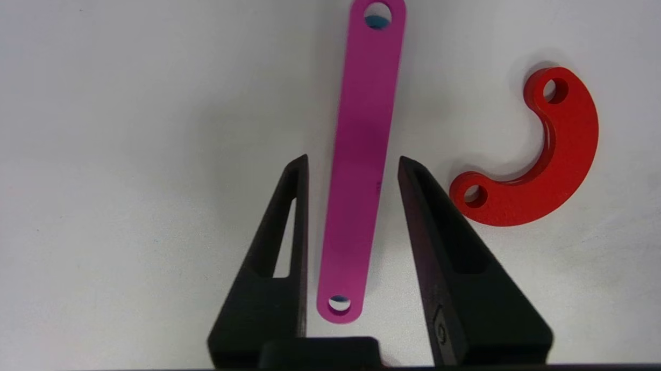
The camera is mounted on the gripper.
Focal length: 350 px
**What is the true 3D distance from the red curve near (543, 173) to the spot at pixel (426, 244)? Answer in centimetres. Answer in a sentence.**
That's roughly 8.4 centimeters.

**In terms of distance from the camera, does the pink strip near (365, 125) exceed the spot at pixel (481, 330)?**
yes

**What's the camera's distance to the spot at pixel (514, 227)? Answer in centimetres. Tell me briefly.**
15.7 centimeters from the camera.

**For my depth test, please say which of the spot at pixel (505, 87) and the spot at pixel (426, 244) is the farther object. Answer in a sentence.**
The farther one is the spot at pixel (505, 87).

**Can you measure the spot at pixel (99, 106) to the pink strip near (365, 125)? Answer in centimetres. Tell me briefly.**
Somewhere around 10.5 centimeters.

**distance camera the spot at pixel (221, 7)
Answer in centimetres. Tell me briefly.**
Around 12.9 centimeters.

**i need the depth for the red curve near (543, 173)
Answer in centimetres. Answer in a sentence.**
I'd say 14.3 centimeters.

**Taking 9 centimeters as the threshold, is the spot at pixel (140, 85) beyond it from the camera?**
yes

